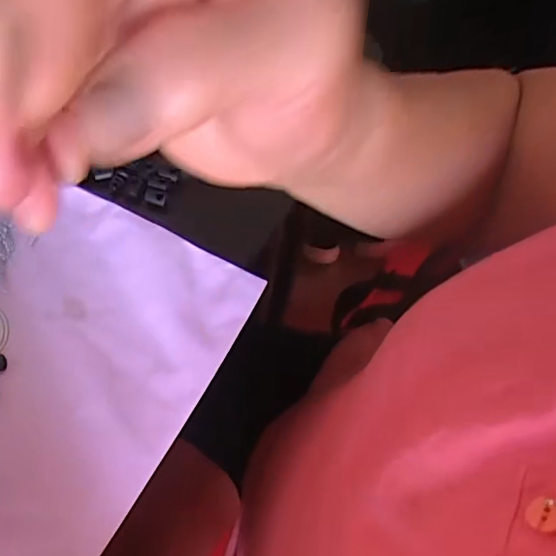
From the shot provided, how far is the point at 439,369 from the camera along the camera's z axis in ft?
0.792

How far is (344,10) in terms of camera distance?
151mm

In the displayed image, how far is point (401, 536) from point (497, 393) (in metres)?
0.066

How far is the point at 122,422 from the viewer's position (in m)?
0.283

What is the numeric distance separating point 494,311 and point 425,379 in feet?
0.129

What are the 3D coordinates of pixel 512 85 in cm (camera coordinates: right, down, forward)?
(12.9, -10.1, 35.2)

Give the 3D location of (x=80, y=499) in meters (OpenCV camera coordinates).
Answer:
(-0.107, 0.122, 0.258)

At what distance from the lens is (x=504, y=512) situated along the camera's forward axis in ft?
0.605

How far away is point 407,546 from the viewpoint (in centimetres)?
19.5

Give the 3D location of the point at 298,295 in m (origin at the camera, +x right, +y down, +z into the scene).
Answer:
(0.020, 0.035, 0.715)

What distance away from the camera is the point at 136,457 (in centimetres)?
27.3

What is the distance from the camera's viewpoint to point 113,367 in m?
0.303

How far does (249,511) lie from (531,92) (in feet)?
1.120

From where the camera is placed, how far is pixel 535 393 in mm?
201

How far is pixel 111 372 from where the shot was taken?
0.302m
